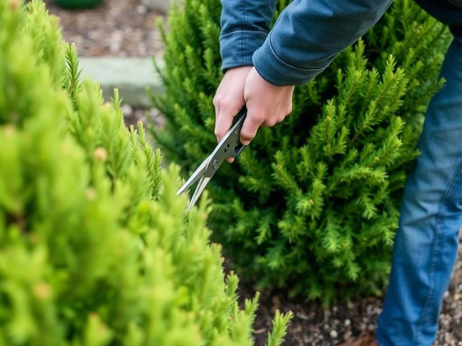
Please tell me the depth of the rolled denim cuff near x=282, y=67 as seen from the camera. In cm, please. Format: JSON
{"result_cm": 142}
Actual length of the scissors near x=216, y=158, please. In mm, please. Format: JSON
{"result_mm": 219}
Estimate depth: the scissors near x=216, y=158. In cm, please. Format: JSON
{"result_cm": 155}
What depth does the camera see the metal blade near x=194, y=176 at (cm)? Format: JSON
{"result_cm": 148}
